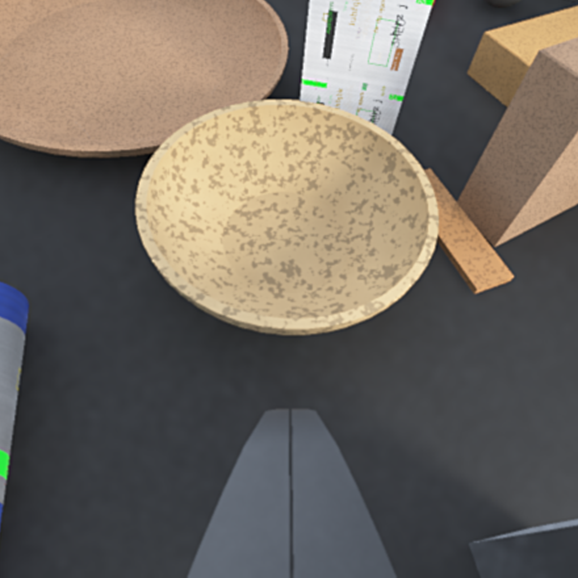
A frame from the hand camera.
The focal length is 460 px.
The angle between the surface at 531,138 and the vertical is 0°.
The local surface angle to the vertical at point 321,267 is 90°.
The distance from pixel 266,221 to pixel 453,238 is 4.0 inches.
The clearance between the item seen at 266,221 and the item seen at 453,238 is 0.9 inches.
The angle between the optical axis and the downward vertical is 31°.
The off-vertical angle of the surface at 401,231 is 43°.
